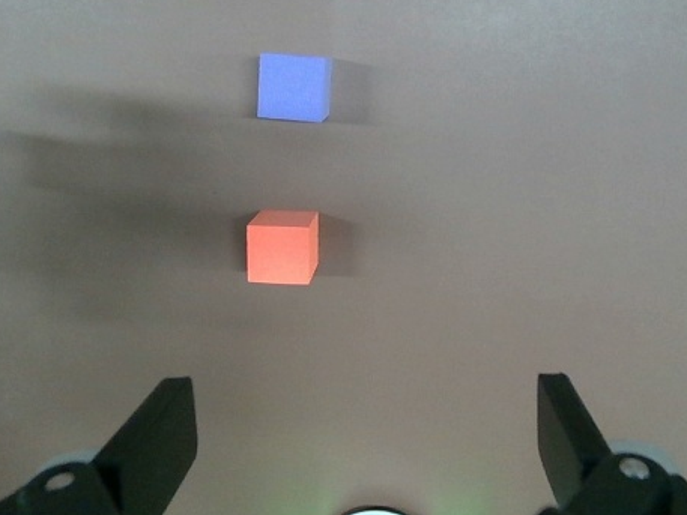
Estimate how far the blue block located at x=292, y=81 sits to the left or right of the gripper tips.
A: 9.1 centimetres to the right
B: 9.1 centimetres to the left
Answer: B
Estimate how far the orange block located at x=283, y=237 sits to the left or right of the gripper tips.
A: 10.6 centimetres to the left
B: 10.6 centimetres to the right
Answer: A
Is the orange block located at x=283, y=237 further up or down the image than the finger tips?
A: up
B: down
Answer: A
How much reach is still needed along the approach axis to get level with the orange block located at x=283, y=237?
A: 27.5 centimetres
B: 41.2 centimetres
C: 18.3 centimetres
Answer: B
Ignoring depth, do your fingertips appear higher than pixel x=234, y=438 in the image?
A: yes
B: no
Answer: A
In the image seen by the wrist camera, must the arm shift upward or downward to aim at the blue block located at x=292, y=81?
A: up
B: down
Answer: A
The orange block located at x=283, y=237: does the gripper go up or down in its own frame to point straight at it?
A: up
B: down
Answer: B
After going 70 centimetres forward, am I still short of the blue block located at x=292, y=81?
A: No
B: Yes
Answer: A
